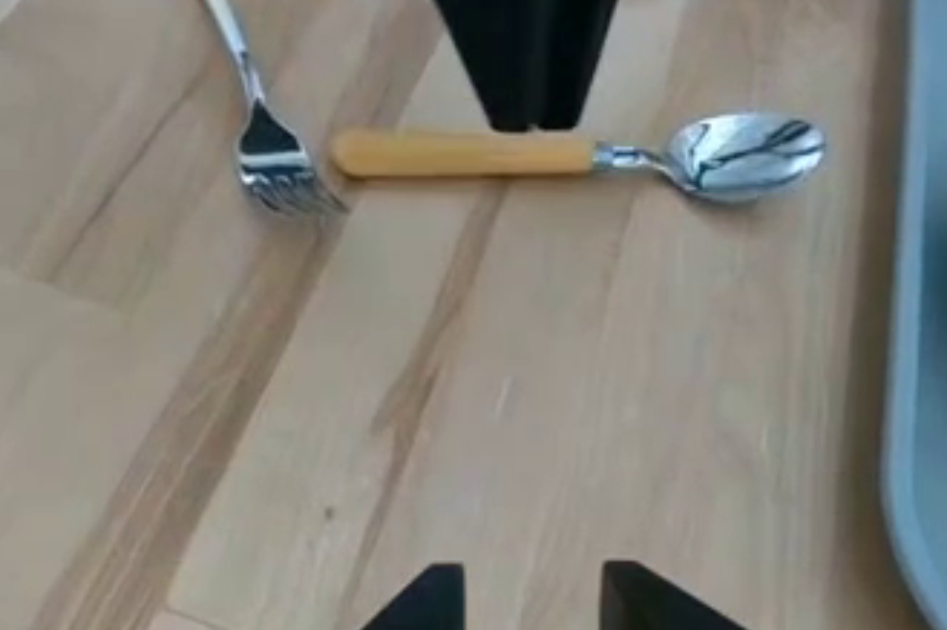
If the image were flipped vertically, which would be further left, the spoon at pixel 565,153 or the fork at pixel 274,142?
the fork
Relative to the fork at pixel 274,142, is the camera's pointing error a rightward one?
yes
